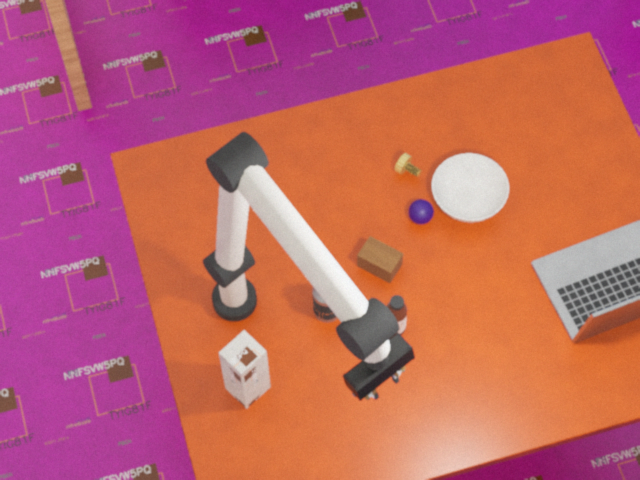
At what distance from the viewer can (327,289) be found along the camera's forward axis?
236.6 cm

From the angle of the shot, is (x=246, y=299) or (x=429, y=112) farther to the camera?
(x=429, y=112)

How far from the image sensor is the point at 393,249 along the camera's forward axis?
3048 mm

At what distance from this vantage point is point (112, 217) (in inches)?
155.59

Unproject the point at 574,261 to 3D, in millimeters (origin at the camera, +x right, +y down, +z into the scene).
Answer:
(558, 47, 3078)

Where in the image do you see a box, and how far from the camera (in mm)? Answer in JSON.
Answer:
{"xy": [245, 369], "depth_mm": 2771}

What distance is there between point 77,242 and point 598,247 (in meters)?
1.530

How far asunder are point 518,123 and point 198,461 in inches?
42.52

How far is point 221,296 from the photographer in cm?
299.5

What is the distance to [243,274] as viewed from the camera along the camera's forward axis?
2919mm

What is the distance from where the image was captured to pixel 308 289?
3.066 meters

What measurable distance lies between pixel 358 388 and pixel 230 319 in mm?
624

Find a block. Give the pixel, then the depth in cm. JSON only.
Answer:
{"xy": [380, 259], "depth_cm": 303.7}

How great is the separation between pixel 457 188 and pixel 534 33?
1215 mm

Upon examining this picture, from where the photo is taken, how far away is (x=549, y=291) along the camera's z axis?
9.990 ft

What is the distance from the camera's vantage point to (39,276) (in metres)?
3.869

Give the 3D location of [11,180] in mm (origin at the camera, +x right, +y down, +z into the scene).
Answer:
(-881, -170, 4011)

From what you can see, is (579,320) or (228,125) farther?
(228,125)

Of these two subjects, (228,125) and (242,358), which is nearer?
(242,358)
